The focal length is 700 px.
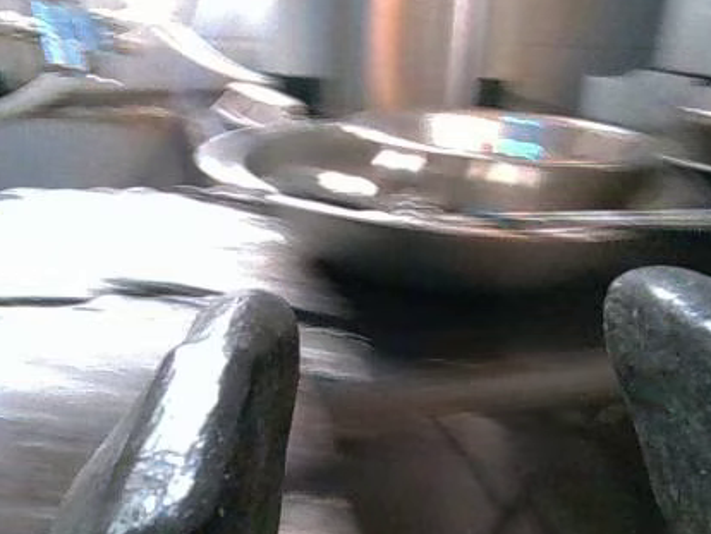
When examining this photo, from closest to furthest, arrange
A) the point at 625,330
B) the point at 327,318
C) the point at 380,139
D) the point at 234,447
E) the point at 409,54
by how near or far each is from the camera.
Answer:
the point at 234,447 → the point at 625,330 → the point at 327,318 → the point at 380,139 → the point at 409,54

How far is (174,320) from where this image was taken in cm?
15.4

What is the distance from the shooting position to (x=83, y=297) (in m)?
0.156

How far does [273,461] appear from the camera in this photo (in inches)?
2.90

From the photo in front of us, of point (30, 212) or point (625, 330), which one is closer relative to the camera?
point (625, 330)

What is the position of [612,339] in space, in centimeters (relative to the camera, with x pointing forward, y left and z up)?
(9.6, -3.6, -1.0)

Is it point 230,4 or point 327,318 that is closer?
point 327,318

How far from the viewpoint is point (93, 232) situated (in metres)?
0.187

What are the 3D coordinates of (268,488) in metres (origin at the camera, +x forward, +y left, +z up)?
(0.071, 0.009, -0.023)

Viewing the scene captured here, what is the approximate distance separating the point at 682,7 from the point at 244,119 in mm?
381

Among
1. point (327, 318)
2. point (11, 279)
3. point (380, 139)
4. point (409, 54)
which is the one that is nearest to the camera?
point (11, 279)

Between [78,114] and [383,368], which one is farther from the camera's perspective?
[78,114]

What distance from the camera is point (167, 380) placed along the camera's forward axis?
71 millimetres

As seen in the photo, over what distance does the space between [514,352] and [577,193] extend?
0.077 meters

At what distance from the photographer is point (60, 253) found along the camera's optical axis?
175 mm

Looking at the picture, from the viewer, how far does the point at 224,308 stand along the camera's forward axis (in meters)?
0.086

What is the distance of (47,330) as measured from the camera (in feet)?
0.478

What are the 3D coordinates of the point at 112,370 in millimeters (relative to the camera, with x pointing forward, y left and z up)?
(143, 51, -22)

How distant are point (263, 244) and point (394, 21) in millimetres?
286

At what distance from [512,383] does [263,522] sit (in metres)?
0.128

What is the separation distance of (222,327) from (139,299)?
0.281ft

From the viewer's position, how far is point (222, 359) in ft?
0.235
